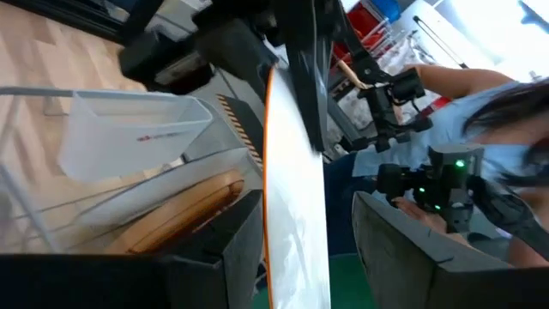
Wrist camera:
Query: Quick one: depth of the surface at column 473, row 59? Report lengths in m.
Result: Roughly 2.754 m from the viewpoint.
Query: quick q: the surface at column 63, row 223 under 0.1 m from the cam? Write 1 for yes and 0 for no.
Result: 0
